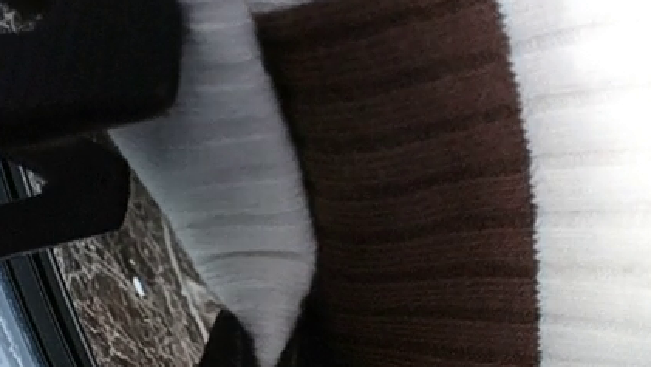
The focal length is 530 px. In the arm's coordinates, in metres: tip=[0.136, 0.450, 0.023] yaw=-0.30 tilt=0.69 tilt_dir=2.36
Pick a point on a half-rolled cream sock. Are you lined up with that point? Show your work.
Half-rolled cream sock: pixel (217, 163)
Going straight down, the gripper lands at: (308, 305)
Gap right in the image ≈ -0.006 m
Gap up in the image ≈ 0.029 m
Image right, in the arm's axes = (cos(yaw), sin(yaw)) = (cos(-0.30), sin(-0.30)) = (0.955, -0.296)
Image up, in the arm's axes = (-sin(yaw), cos(yaw)) = (0.296, 0.955)
Move = gap right · image right + gap up · image up = -0.006 · (0.955, -0.296) + 0.029 · (0.296, 0.955) = (0.003, 0.029) m
Goal = tip + move = (0.136, 0.450) + (0.003, 0.029) = (0.139, 0.479) m
Distance to move = √(0.003² + 0.029²) = 0.029 m
Lined up (within 0.02 m)? 0.029 ≥ 0.02, so no
